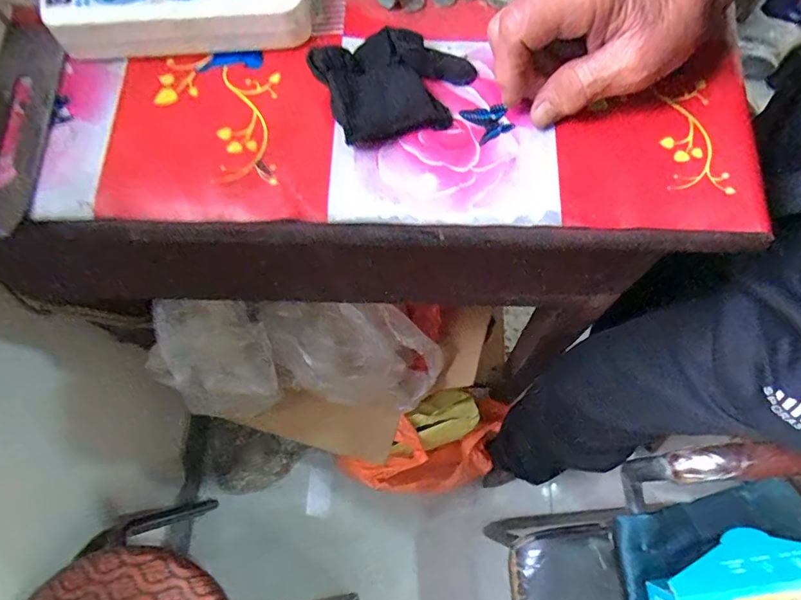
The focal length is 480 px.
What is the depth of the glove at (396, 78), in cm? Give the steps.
Edge pixels: (331, 111), (476, 70)
Physical size ≈ 10.0 cm
Apparent size = √((476 − 331)² + (111 − 70)²) = 151 px
Depth = focal length × physical size ÷ apparent size = 480 × 10.0 ÷ 151 = 31.8 cm
